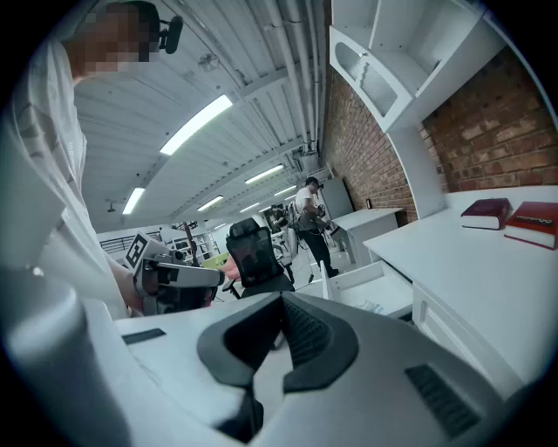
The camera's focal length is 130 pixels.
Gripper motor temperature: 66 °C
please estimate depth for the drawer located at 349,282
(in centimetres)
Approximately 61 centimeters.
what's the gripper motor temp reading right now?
66 °C
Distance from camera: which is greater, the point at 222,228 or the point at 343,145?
The point at 222,228.
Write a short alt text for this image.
Fisheye wrist-camera view of a bright workspace with white furniture, a black office chair and people working.
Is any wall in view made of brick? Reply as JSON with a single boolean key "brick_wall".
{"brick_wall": true}
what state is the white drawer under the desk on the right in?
The drawer is pulled open.
